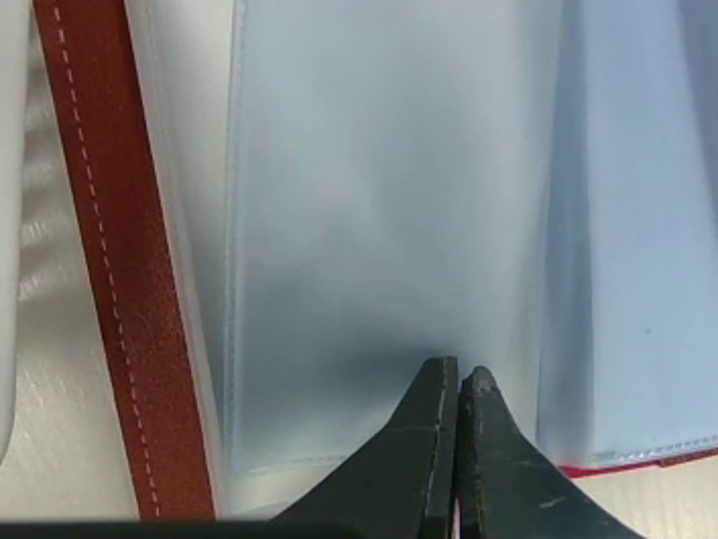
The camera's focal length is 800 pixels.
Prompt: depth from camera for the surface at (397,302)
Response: Maybe 143 millimeters.

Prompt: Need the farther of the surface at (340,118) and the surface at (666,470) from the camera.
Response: The surface at (666,470), by depth.

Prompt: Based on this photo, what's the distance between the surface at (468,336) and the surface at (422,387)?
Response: Roughly 23 millimeters.

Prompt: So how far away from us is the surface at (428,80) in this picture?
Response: Around 135 millimeters.

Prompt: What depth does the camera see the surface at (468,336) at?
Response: Its depth is about 147 millimeters.

